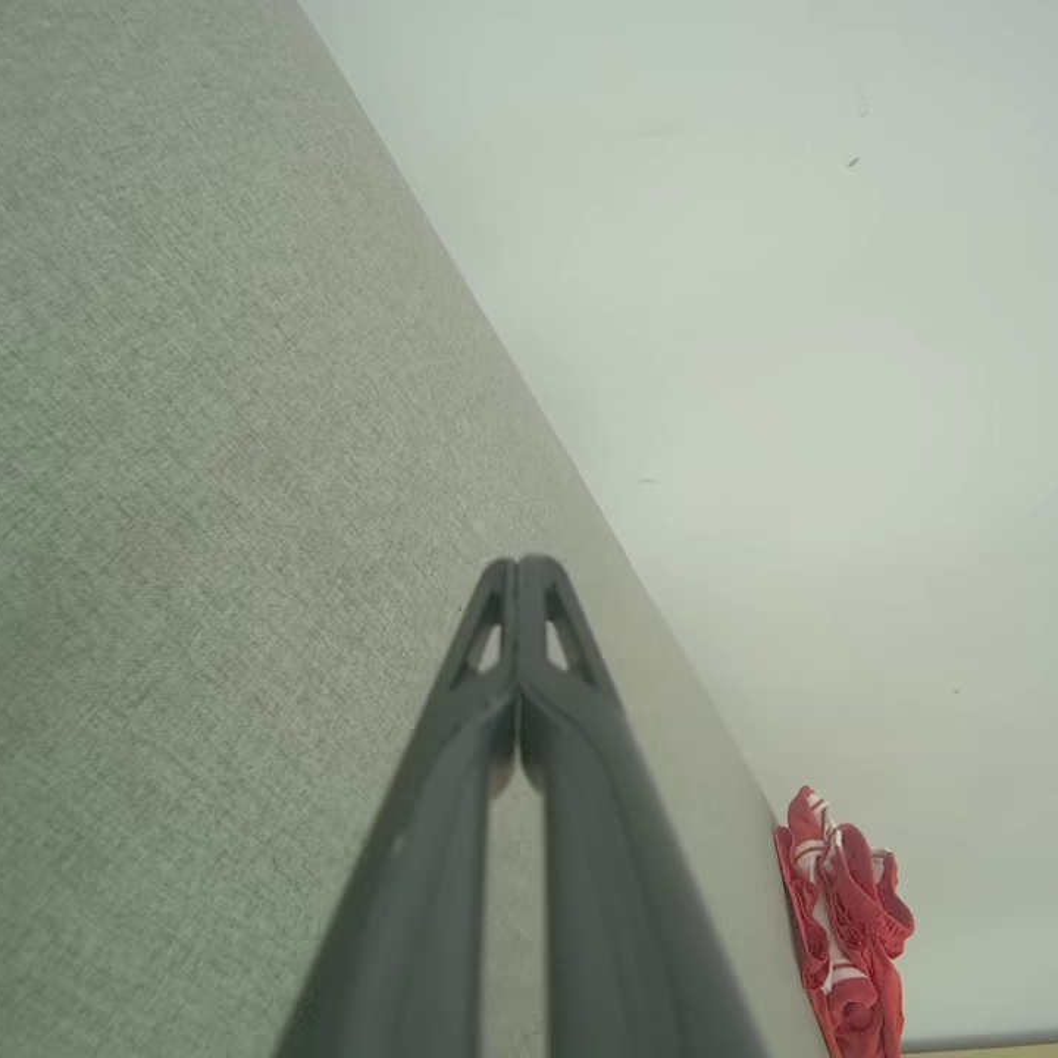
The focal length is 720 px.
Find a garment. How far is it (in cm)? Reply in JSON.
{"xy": [847, 917], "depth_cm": 59.8}
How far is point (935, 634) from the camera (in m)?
0.755
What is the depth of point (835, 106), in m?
0.513
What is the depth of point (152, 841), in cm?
16.8
